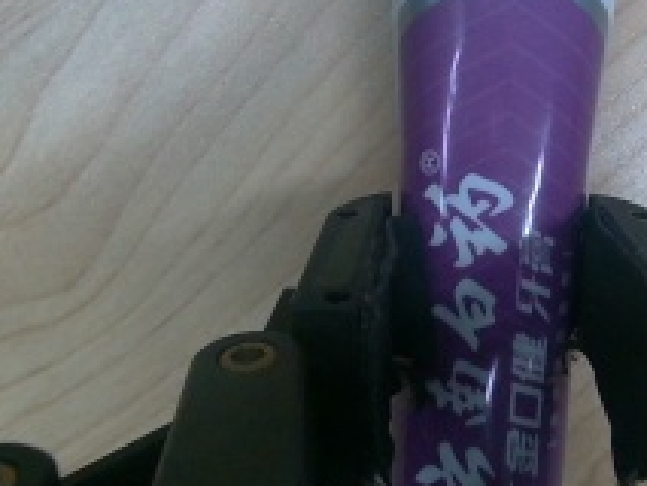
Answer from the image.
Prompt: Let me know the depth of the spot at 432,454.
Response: approx. 8.5 centimetres

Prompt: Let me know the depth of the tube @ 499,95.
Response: approx. 7.8 centimetres

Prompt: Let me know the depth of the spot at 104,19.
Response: approx. 12.4 centimetres

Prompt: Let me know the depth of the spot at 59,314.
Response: approx. 13.8 centimetres

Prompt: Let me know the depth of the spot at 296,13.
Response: approx. 11.7 centimetres

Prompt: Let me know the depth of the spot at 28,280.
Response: approx. 13.7 centimetres

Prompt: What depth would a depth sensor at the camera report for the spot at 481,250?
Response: approx. 8.0 centimetres

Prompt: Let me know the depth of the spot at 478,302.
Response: approx. 8.1 centimetres

